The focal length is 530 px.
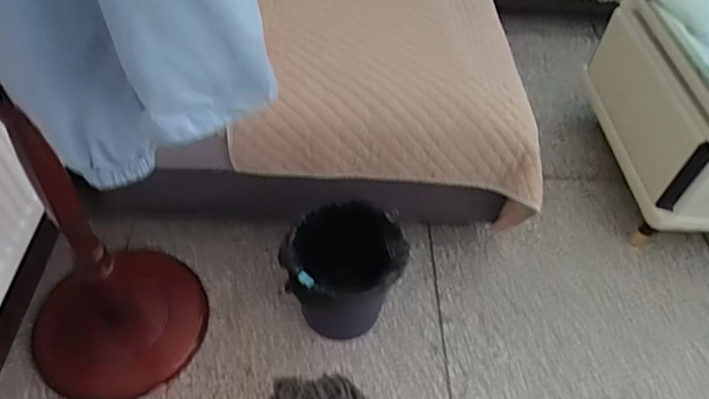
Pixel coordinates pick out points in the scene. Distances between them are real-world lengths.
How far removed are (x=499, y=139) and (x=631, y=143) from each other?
20.88 inches

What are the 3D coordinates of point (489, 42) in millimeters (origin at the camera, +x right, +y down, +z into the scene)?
(331, -387, 1315)

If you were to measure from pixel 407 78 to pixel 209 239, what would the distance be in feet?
2.233

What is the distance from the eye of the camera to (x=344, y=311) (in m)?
1.233

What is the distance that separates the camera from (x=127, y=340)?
1218 millimetres

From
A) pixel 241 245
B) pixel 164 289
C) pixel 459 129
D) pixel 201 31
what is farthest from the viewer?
pixel 241 245

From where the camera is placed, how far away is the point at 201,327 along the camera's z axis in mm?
1282

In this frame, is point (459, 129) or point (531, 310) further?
point (531, 310)

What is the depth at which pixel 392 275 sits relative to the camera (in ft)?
3.596

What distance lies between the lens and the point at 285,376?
1.215m

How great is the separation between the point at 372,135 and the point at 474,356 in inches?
23.08

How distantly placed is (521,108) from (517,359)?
0.594m

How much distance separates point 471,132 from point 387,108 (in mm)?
190

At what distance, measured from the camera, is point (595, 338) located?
4.387 ft

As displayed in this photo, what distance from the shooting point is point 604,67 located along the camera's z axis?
155.4 cm

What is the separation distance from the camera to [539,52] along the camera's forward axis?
6.722 ft

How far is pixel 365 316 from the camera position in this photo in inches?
50.44

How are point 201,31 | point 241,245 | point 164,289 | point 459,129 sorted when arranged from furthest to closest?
point 241,245, point 164,289, point 459,129, point 201,31

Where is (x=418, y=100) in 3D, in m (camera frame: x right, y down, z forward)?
(0.140, -0.216, 1.173)

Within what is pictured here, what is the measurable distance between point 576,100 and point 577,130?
0.724 ft

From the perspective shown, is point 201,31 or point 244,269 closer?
point 201,31

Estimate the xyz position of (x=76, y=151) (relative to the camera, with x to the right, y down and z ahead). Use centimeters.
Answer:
(-30.6, -5.3, 58.9)

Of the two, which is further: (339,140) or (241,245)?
(241,245)
